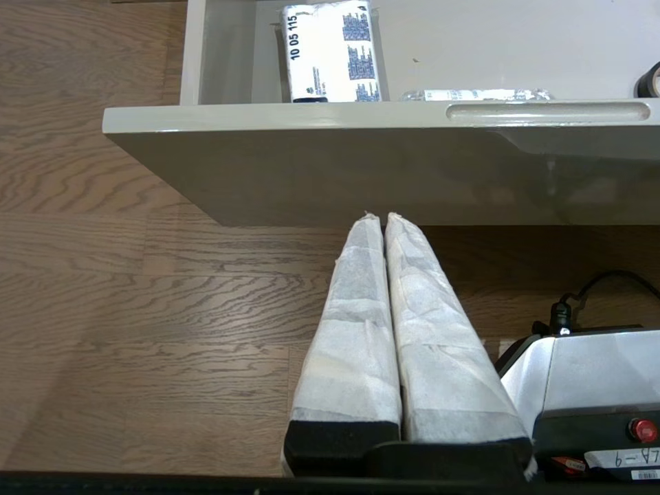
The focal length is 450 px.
pixel 601,287 camera distance (m): 0.813
pixel 276,357 range from camera (m): 0.834
camera-to-pixel 243,367 distance (m): 0.834
